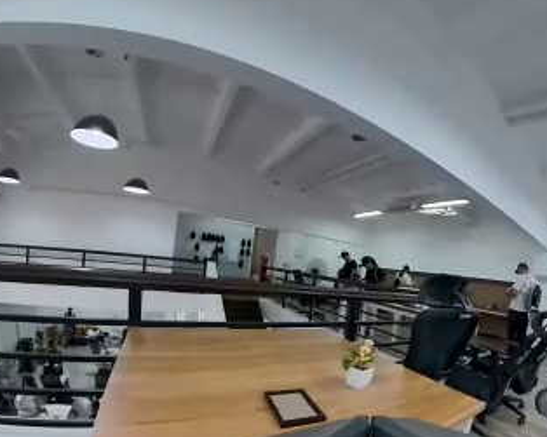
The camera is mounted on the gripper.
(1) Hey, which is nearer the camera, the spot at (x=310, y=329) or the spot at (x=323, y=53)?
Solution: It's the spot at (x=310, y=329).
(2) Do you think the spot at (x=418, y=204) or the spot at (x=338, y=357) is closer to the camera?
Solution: The spot at (x=338, y=357) is the nearer one.
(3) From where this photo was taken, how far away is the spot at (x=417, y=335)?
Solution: It's roughly 89 cm from the lens.
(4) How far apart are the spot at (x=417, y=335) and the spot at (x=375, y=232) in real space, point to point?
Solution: About 532 cm.
